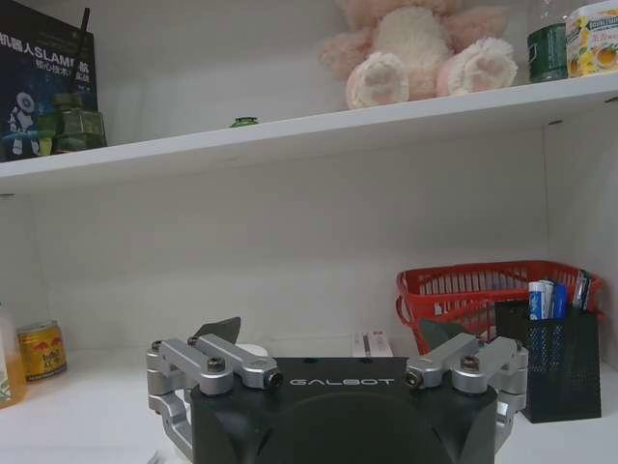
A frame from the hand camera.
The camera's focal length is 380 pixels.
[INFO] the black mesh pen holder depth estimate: 38.3 centimeters
